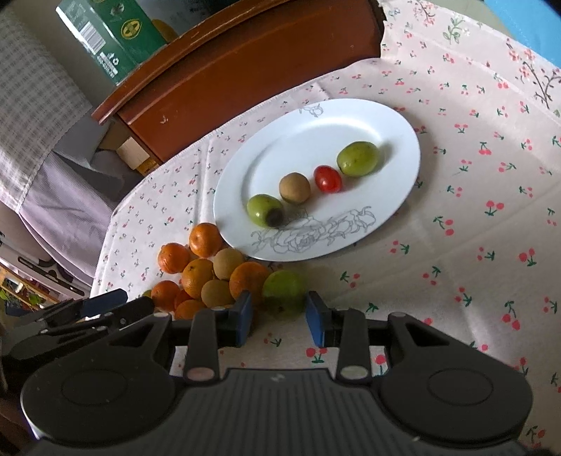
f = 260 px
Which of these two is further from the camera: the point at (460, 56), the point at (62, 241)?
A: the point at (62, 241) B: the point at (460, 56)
A

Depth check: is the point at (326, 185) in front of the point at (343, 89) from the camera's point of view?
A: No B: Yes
B

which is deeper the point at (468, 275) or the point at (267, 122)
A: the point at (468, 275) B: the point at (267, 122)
B

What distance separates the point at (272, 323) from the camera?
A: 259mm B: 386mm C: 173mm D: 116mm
C

